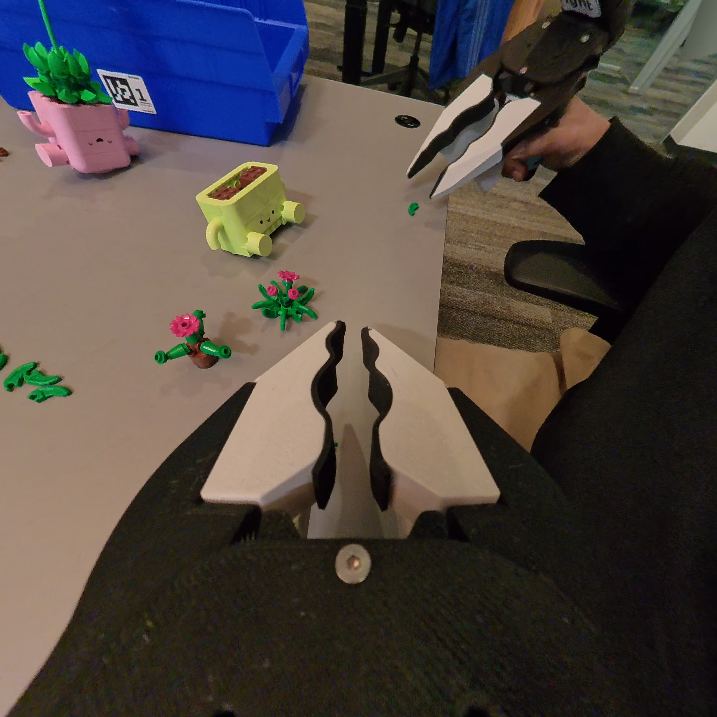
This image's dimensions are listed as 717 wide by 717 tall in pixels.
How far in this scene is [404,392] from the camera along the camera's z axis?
0.306ft

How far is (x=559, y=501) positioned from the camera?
0.209 ft

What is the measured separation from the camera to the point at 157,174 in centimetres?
28.5

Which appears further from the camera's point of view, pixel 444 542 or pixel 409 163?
pixel 409 163

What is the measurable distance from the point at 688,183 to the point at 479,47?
66.96 inches

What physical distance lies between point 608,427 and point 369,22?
148.81 inches

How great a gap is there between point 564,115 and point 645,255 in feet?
0.480

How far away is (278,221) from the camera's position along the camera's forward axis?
0.836 ft

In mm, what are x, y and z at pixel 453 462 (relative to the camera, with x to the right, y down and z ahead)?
(23, 25, 72)

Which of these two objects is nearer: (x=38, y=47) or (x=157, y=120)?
(x=38, y=47)

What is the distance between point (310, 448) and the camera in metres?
0.075

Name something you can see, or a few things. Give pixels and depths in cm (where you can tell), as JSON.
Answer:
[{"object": "blue bin", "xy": [194, 77], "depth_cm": 27.6}, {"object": "chair", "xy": [555, 271], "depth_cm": 30.8}, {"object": "lime-yellow lego pot", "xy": [248, 209], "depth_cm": 22.1}, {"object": "green plant", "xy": [63, 76], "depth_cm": 22.1}, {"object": "cable grommet", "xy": [406, 121]}, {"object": "pink flower", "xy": [194, 341], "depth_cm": 17.6}]

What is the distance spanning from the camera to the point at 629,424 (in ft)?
0.541

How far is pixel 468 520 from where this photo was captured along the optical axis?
6.0 centimetres

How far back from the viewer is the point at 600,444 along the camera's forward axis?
0.559 feet

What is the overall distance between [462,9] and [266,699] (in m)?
2.009

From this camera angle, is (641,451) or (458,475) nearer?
(458,475)

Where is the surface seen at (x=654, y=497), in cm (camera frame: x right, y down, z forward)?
(14.1, 6.6, 14.4)
